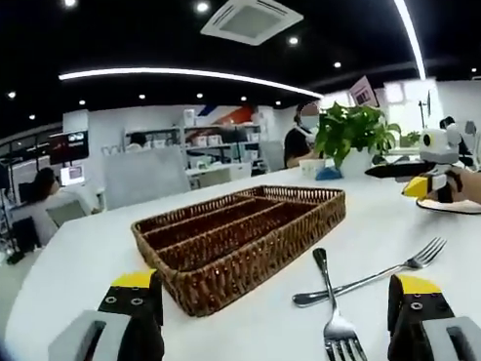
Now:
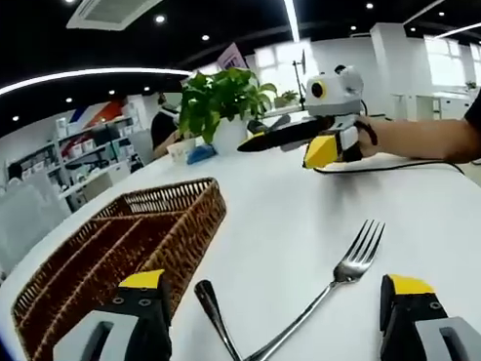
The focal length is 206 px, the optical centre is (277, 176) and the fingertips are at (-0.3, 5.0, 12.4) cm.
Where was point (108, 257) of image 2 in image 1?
[247, 219]
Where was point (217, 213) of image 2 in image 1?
[339, 214]
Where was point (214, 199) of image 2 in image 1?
[340, 204]
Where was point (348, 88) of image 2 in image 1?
[449, 142]
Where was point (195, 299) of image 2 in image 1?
[311, 256]
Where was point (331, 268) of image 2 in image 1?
[406, 259]
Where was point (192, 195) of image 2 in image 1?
[323, 198]
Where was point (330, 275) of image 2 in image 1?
[403, 262]
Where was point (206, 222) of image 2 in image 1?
[331, 217]
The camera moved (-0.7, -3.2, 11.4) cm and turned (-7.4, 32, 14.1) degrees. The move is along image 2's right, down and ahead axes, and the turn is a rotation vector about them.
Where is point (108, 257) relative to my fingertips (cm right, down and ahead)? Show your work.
In image 1: (247, 219)
Lens distortion: too large to triangulate
Depth by eye: about 15.4 cm
Right of the camera: about -18.3 cm
Down from the camera: about 8.8 cm
Offset = (right, down, depth) - fingertips = (-18.3, 8.8, 15.4) - (-0.3, 5.0, 12.4) = (-18.0, 3.8, 3.0) cm
If I closed now, would that point be between the fingertips? no
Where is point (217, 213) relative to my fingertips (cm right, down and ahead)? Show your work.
In image 1: (339, 214)
Lens distortion: small
Without the rotation = (339, 214) rotated by (7.4, -32, -14.1) degrees = (226, 185)
Parallax in y = 185 - 213 = -28 px
Pixels from centre = 185 - 176 = 9 px
Depth = (focal length * move down - pixels from centre * move ahead) / parallax = (206 * (-3.2) - 9 * 11.4) / (-28) = (-659.2 - 102.6) / (-28) = -761.8 / (-28) = 27.2 cm
Right of the camera: about -8.3 cm
Down from the camera: about 5.1 cm
Offset = (right, down, depth) - fingertips = (-8.3, 5.1, 27.2) - (-0.3, 5.0, 12.4) = (-8.0, 0.1, 14.8) cm
If I closed now, would that point be between the fingertips? no
